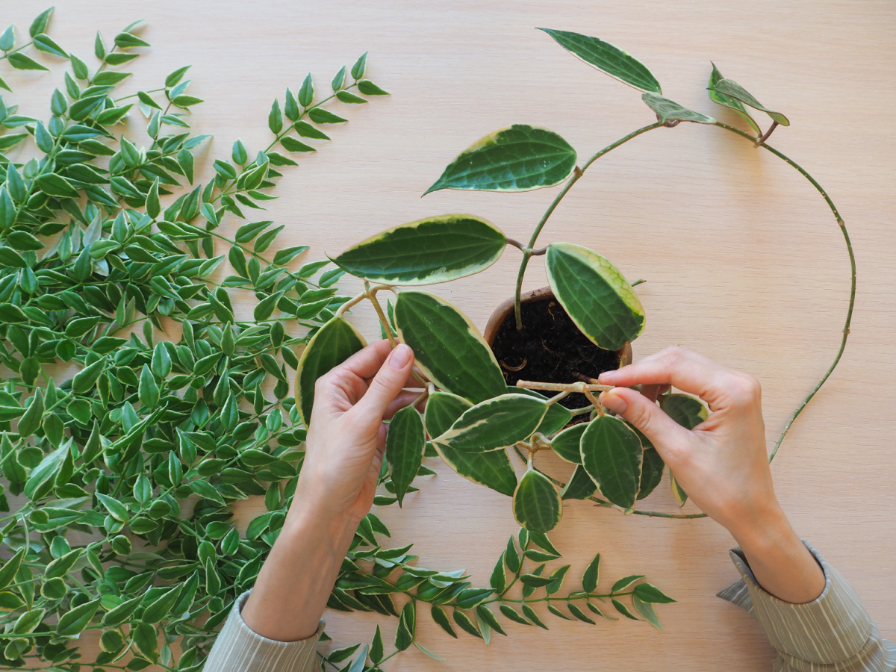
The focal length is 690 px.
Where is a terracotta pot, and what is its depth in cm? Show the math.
Location: (534, 297)
Opposite edges: (496, 308), (630, 348)
Size in pixels = √((630 - 496)² + (348 - 308)²) = 140 px
Actual size ≈ 10.5 cm
Depth = focal length × actual size / size in pixels = 690 × 10.5 / 140 = 51.8 cm
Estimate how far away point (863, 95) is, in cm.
64.3
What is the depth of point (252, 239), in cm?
61.5
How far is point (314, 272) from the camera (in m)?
0.61
